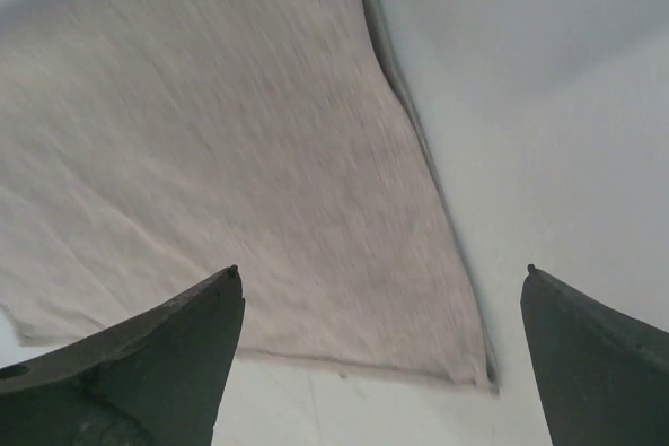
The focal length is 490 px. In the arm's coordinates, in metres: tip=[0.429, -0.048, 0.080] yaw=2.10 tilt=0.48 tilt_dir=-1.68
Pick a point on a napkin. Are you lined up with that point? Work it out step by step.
Napkin: pixel (186, 154)
Going straight down, the gripper lands at: (447, 173)
Error right in the picture ≈ -0.141 m
Error up in the picture ≈ -0.019 m, after correcting for the viewing angle (in raw pixels, the point is above the landing spot)
Picture right, in the arm's axes = (cos(yaw), sin(yaw)) = (cos(2.10), sin(2.10)) = (-0.505, 0.863)
Picture up, in the arm's axes = (-sin(yaw), cos(yaw)) = (-0.863, -0.505)
Move = error right × picture right + error up × picture up = -0.141 × (-0.505, 0.863) + (-0.019) × (-0.863, -0.505) = (0.088, -0.112) m
New position = tip + move = (0.429, -0.048) + (0.088, -0.112) = (0.517, -0.160) m
Distance to move = √(0.088² + (-0.112)²) = 0.142 m
Lined up (within 0.02 m)? 0.142 ≥ 0.02, so no
